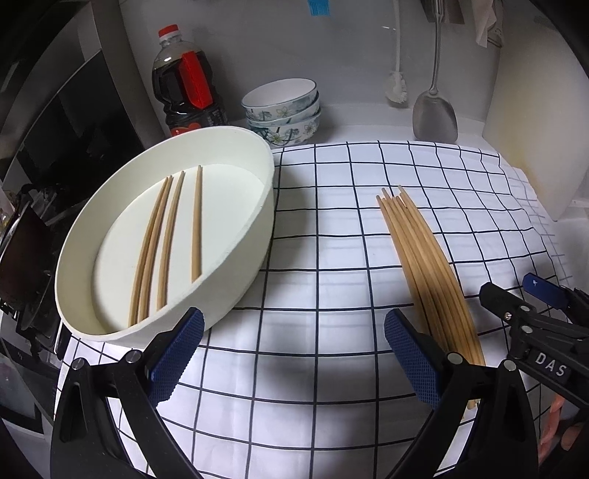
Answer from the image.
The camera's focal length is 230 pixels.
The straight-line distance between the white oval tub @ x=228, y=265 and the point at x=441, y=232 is 0.220 m.
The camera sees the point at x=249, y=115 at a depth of 0.286 m.
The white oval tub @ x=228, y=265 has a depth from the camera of 0.135 m.
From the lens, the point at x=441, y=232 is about 0.214 m away.
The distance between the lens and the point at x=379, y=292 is 0.186 m.
